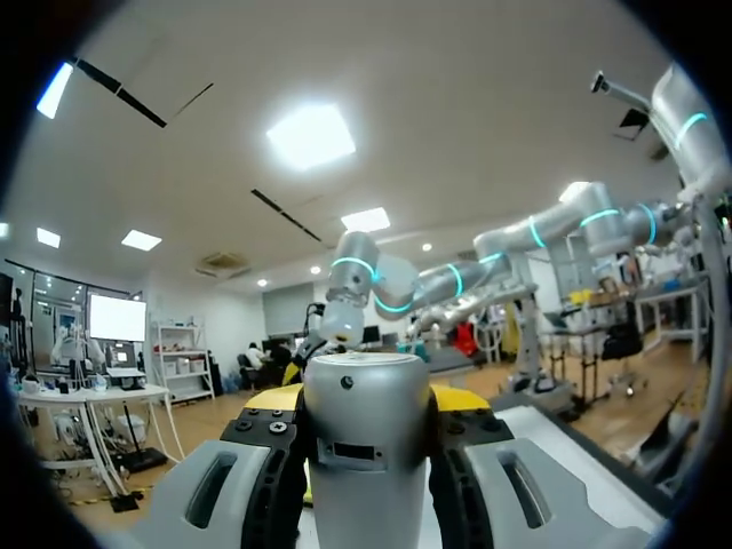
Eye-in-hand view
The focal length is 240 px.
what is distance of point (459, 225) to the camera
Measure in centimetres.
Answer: I'd say 394.5 centimetres.
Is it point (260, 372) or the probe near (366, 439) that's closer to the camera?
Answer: The probe near (366, 439) is closest.
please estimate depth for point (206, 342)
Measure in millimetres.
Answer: That's 4113 millimetres.
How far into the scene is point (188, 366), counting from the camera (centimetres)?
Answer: 339.1 centimetres, roughly.
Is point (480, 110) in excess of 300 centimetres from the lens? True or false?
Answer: false
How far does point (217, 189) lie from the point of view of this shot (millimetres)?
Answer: The camera is 2048 millimetres from point (217, 189).
